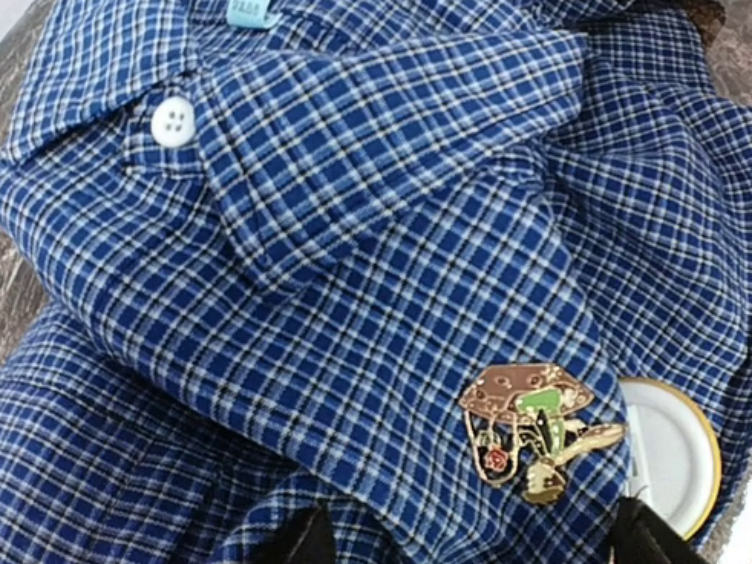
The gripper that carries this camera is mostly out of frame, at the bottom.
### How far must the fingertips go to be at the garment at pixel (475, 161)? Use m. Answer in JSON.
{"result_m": 0.08}

